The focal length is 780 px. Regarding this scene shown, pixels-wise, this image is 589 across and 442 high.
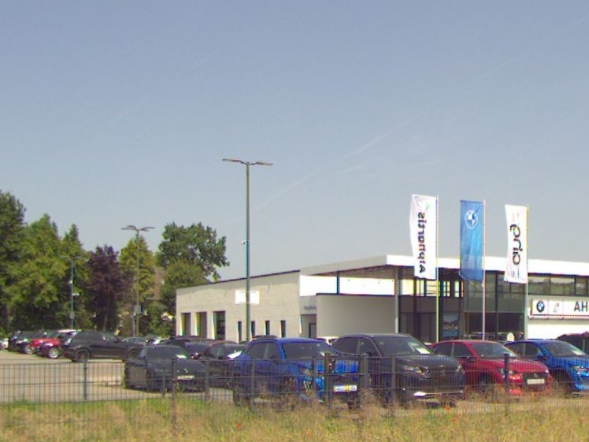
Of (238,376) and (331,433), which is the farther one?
(238,376)

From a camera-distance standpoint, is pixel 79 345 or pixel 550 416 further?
pixel 79 345

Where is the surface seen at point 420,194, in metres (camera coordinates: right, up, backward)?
(5.78, 1.17, -35.48)

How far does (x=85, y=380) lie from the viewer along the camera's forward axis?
93.5 feet

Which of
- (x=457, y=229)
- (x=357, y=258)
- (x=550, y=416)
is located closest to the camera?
(x=550, y=416)

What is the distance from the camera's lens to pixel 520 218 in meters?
38.1

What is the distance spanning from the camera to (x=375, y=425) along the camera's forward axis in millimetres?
8937

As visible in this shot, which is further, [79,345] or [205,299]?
[205,299]

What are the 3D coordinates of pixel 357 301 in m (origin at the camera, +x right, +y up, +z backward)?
(4.71, -5.64, -56.43)

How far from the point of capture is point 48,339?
50.4m

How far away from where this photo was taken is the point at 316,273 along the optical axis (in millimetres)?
61054

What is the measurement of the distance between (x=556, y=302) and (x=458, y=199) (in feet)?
73.0

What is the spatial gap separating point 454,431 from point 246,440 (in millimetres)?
2448

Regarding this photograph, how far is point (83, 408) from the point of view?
17623mm

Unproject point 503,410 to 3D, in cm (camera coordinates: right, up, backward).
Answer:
(251, -216, -895)

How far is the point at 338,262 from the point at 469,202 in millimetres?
16296

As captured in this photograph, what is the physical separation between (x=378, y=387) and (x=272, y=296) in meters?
53.8

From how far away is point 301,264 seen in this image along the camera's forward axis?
56.4 m

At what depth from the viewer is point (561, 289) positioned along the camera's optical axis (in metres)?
55.2

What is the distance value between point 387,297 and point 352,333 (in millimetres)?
4039

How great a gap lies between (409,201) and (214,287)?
4350cm

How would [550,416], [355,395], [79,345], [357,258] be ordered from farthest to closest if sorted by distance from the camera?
1. [357,258]
2. [79,345]
3. [355,395]
4. [550,416]

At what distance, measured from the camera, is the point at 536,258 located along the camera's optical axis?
52392 millimetres
